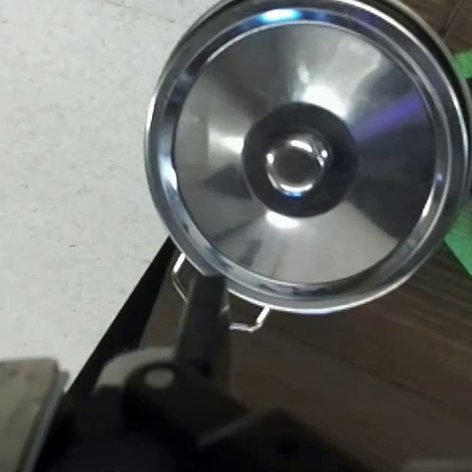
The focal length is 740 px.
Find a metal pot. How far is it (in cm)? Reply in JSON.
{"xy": [312, 126], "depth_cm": 21.8}
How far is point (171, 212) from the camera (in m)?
0.231
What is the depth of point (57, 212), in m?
1.146
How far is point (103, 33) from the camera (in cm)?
104.8
